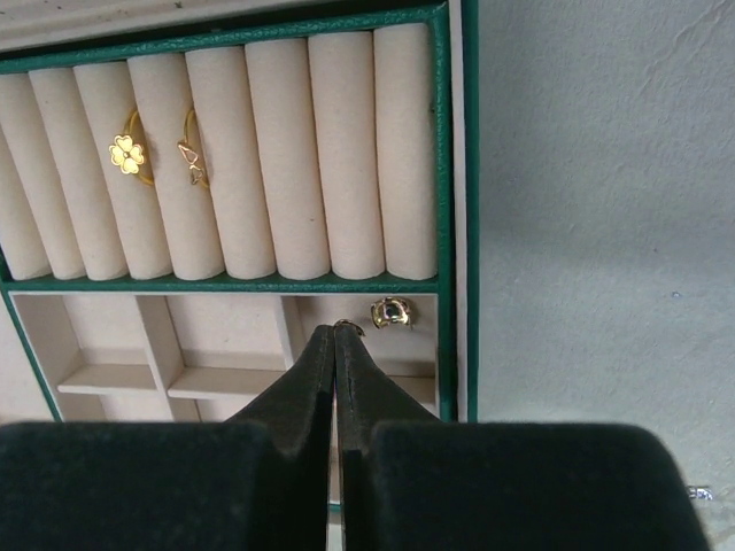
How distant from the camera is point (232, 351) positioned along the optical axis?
6.83 inches

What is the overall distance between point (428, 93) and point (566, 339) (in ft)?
0.40

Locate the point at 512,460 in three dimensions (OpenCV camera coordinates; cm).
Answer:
(0.9, 1.2, 3.3)

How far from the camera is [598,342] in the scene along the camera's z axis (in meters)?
0.19

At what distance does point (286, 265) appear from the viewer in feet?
0.46

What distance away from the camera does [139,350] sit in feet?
0.59

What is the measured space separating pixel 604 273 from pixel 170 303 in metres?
0.15

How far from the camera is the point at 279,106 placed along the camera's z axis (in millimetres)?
124

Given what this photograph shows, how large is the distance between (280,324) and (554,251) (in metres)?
0.10

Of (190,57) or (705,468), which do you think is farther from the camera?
(705,468)

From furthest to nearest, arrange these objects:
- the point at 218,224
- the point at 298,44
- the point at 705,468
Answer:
the point at 705,468 → the point at 218,224 → the point at 298,44

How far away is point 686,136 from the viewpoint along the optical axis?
0.529 feet

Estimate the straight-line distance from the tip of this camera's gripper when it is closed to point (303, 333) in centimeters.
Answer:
2.0

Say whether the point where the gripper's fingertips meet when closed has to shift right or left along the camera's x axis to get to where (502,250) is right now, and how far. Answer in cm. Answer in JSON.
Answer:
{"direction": "right", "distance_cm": 5.9}

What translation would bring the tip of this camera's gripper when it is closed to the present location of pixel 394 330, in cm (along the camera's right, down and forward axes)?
(1.8, -0.1, 0.8)

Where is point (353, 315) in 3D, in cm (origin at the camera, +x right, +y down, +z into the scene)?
(-0.5, 1.2, 15.7)

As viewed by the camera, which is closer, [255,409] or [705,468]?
[255,409]

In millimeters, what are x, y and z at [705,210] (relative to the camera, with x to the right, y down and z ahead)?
(111, -21, 169)

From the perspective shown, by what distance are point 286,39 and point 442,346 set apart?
0.09 m

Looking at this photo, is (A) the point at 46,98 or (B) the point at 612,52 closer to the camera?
(A) the point at 46,98

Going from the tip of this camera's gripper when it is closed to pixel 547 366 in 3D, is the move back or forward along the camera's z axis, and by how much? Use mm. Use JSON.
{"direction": "forward", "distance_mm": 53}

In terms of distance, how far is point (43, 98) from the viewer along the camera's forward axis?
133 mm

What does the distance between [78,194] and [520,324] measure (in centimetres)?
16.1

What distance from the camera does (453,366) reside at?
142 millimetres

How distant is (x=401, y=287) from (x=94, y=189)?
9.4 cm

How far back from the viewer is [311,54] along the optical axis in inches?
4.65

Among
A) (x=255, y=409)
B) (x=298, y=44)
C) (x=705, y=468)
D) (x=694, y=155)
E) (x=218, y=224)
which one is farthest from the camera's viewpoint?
(x=705, y=468)
